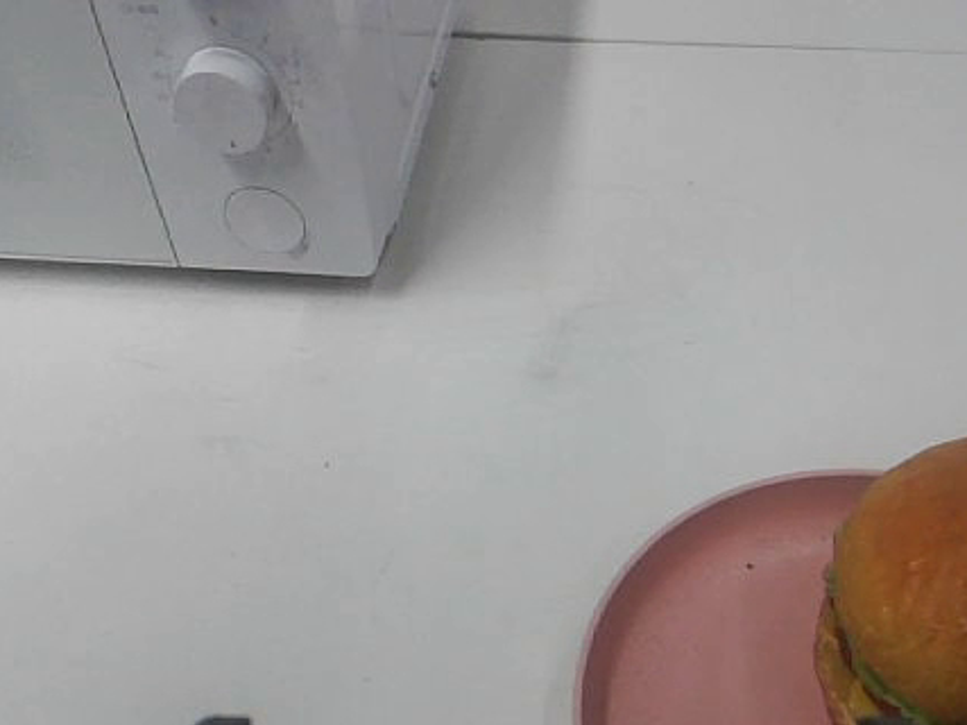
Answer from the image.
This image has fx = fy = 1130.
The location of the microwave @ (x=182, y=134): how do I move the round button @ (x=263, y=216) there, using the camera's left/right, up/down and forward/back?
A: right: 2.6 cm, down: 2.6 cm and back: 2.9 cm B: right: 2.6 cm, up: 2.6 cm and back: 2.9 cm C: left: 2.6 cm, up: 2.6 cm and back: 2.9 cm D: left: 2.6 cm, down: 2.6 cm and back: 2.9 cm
C

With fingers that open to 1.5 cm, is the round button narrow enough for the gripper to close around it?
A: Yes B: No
B

